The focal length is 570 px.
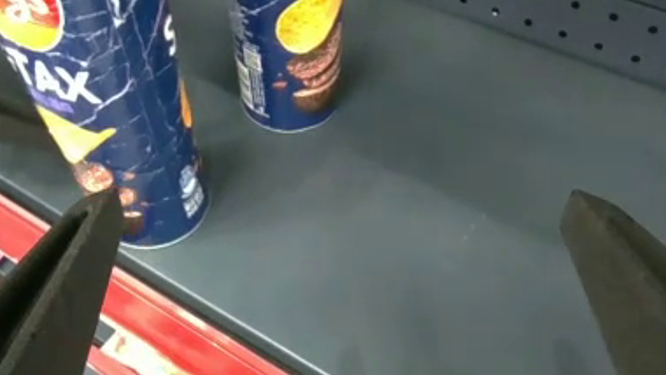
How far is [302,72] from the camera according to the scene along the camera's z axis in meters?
0.331

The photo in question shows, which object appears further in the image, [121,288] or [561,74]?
[561,74]

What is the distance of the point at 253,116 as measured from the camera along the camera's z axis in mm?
372

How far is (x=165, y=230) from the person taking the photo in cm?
30.0

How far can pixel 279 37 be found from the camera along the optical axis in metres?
0.309

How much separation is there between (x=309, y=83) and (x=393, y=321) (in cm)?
14.5

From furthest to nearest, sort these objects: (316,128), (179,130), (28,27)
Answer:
1. (316,128)
2. (179,130)
3. (28,27)

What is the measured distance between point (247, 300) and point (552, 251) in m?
0.171

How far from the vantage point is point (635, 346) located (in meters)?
0.099

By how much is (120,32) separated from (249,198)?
0.151m

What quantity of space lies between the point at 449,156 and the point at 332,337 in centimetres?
14.2

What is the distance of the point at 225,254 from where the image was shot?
1.021ft

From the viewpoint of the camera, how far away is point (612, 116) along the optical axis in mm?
395

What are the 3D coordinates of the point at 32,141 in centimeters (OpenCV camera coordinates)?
(-18.8, -2.9, 35.0)

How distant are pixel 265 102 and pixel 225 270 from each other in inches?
4.26

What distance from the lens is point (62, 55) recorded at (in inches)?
7.63

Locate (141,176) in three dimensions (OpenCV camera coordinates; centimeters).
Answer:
(-8.8, -0.5, 25.7)

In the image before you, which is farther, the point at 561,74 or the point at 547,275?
the point at 561,74

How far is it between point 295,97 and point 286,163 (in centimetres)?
4.0

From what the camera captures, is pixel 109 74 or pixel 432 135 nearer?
pixel 109 74

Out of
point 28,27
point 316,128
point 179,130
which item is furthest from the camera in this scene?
point 316,128

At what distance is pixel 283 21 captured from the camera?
0.987 feet

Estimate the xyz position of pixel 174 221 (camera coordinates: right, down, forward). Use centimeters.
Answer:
(-8.5, 1.8, 30.0)
